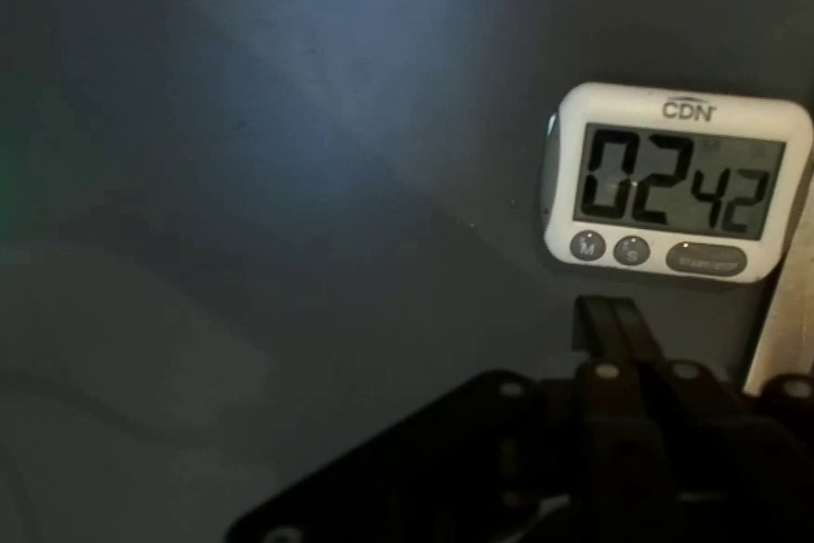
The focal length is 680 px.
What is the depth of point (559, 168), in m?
0.223
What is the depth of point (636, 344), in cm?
14.2
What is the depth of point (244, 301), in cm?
29.1
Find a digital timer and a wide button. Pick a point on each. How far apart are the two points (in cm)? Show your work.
Digital timer: at (674, 163), depth ≈ 22.0 cm
Wide button: at (695, 258), depth ≈ 22.9 cm
Gap in the image plane ≈ 3.2 cm
Depth gap = 22.9 − 22.0 = 0.9 cm
Distance = √(gap in the image plane² + depth gap²) = √(3.2² + 0.9²) = 3.3 cm
